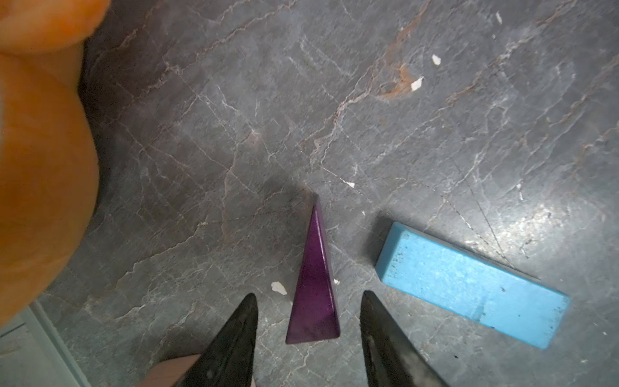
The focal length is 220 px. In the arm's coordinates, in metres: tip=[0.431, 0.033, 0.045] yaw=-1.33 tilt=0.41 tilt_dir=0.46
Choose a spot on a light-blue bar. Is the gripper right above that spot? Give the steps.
Light-blue bar: at (422, 266)
Going straight down, the gripper lands at: (309, 307)
Offset right in the image ~ 0.054 m
Offset up in the image ~ 0.011 m
Image right, in the arm's axes = (cos(yaw), sin(yaw)) = (cos(-1.33), sin(-1.33)) = (0.238, -0.971)
Image up, in the arm's axes = (-sin(yaw), cos(yaw)) = (0.971, 0.238)
Move = offset right * image right + offset up * image up = 0.054 * (0.238, -0.971) + 0.011 * (0.971, 0.238) = (0.024, -0.050) m
New position = tip + move = (0.431, 0.033) + (0.024, -0.050) = (0.455, -0.017) m
Length of the move = sqrt(0.024**2 + (-0.050)**2) = 0.055 m
Lined up (within 0.02 m)? 0.055 >= 0.02, so no
